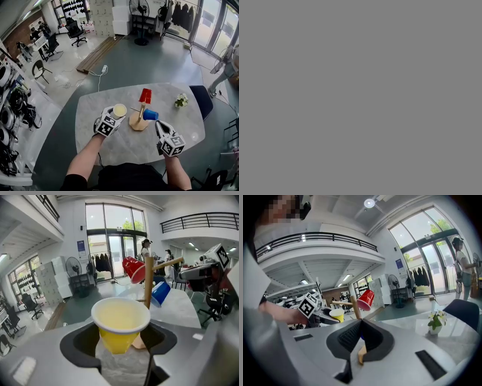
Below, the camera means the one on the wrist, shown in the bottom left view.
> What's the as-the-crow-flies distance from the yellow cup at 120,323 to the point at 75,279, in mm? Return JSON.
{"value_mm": 3174}
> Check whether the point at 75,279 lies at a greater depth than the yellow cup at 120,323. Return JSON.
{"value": true}
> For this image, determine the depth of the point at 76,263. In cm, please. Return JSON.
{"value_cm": 242.2}
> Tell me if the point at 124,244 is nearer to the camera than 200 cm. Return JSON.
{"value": false}
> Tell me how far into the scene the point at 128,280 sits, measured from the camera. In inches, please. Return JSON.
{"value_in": 135.9}
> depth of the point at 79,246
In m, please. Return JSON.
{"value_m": 2.204}
